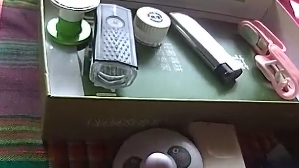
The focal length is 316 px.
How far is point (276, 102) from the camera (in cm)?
17.7
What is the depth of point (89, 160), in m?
0.164
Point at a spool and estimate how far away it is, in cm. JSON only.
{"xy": [72, 12], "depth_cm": 20.0}
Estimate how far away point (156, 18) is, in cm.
23.1
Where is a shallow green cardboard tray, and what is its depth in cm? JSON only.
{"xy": [192, 112], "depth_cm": 16.5}
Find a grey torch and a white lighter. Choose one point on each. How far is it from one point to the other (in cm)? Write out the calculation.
Grey torch: at (112, 50), depth ~ 18.5 cm
White lighter: at (204, 46), depth ~ 23.8 cm
Difference across the image ~ 7.4 cm
Depth difference = 23.8 - 18.5 = 5.3 cm
Straight-line distance = sqrt(difference across the image**2 + depth difference**2) = sqrt(7.4**2 + 5.3**2) = 9.1 cm
